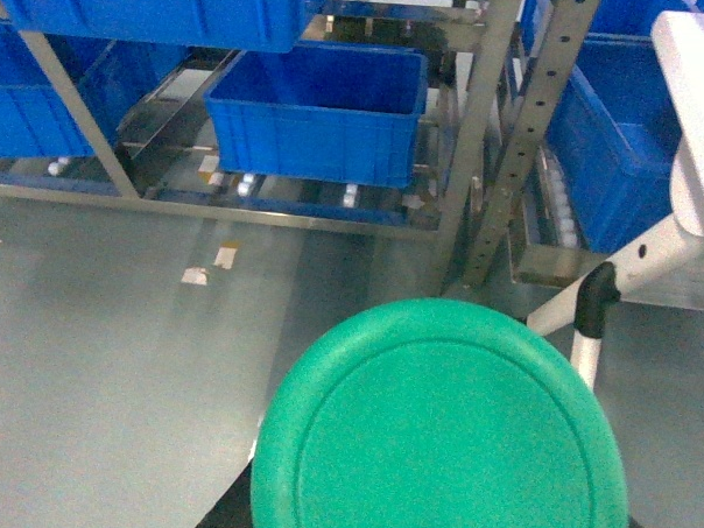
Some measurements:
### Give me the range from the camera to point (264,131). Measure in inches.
37.2 inches.

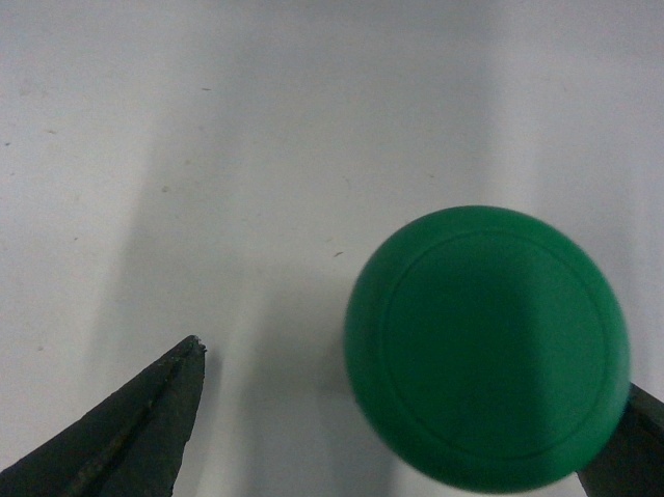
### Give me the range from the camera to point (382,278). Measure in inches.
2.6 inches.

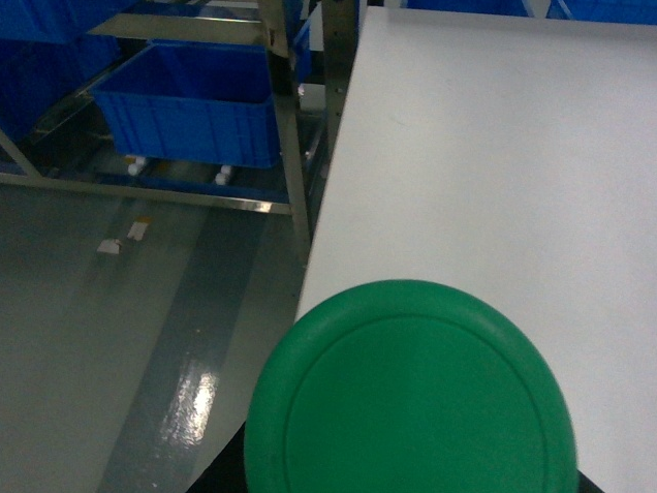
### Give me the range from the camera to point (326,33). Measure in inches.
25.5 inches.

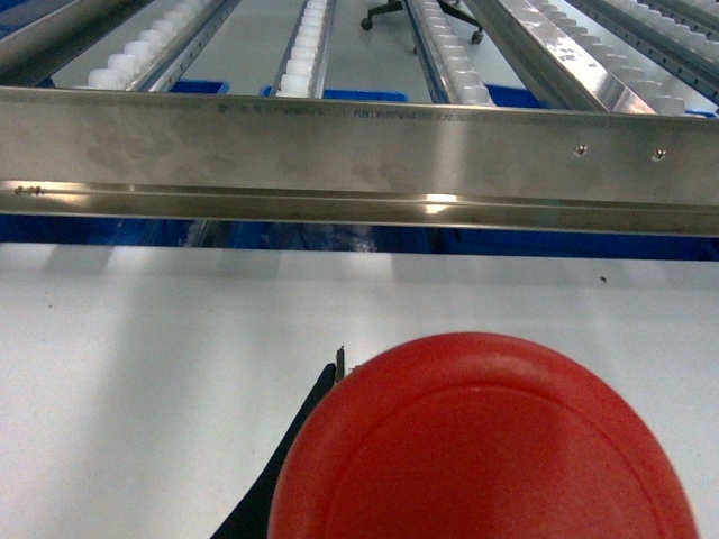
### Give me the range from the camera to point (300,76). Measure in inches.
14.8 inches.

